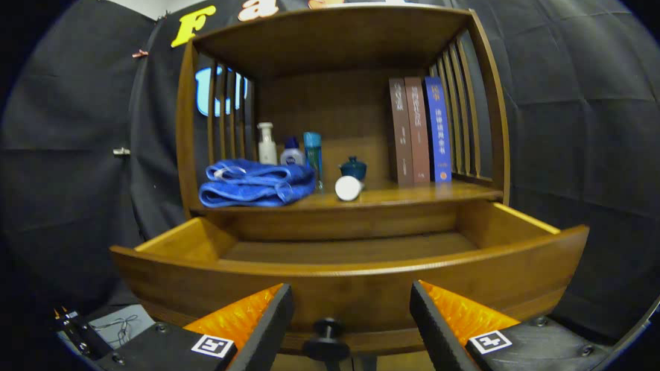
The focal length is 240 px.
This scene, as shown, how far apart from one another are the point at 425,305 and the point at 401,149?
0.446 m

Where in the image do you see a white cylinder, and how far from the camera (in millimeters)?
(348, 188), 378 millimeters

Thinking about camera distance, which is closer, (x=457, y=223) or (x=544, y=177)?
(x=457, y=223)

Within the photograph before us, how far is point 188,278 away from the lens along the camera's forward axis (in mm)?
183

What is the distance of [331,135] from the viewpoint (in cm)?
67.8

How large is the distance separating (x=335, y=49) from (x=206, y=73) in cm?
82.3

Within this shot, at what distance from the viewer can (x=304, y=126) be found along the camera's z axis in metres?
0.682

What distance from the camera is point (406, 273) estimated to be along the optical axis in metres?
0.159

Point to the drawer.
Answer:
(349, 277)

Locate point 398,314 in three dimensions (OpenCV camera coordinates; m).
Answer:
(0.054, 0.120, 0.167)

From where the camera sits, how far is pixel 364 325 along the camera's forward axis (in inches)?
6.80

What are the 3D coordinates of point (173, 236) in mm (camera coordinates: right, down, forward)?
(-234, 85, 301)

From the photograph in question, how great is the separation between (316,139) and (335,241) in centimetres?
26.0

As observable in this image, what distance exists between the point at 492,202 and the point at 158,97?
1465 millimetres

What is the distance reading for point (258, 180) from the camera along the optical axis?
388mm

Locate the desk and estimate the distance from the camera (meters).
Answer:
(435, 194), 0.366 meters

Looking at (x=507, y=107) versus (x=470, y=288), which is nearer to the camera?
(x=470, y=288)

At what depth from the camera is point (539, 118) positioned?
61.4 cm

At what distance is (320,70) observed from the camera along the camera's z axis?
634mm

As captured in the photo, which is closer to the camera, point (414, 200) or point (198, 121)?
point (414, 200)
